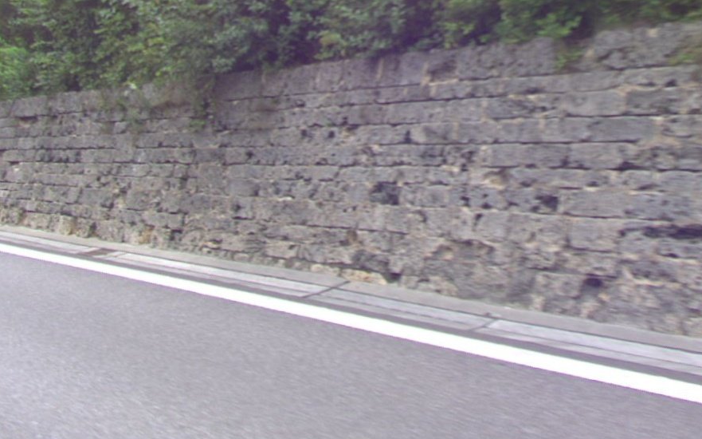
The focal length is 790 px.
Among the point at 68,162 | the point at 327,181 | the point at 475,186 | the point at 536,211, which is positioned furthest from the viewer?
the point at 68,162

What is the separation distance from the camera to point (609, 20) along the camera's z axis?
6.50 m

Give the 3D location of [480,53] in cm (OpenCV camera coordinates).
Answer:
(123, -152, 730)

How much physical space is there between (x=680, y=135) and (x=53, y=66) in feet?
38.9

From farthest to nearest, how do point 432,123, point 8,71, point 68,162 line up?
point 8,71
point 68,162
point 432,123

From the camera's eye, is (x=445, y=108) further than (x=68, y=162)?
No

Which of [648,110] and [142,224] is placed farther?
[142,224]

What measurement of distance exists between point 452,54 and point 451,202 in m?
1.43

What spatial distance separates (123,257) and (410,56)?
192 inches

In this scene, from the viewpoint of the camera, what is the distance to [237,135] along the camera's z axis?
393 inches

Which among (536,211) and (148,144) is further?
(148,144)

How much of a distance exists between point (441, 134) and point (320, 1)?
7.43 ft

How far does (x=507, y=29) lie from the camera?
24.0 ft

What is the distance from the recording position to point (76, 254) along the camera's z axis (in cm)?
1145

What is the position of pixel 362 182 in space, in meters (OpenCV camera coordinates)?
(0.13, -0.37, 8.12)

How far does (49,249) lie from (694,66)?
938cm

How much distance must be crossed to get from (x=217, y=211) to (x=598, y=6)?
16.6 feet

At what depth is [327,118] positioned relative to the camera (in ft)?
28.4

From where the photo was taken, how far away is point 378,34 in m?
8.07

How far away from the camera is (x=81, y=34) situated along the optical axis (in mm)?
13878

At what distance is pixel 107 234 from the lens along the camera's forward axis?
38.5 ft

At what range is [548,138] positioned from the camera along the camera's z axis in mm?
6578

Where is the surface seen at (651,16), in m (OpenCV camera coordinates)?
(2.47, -1.61, 6.24)
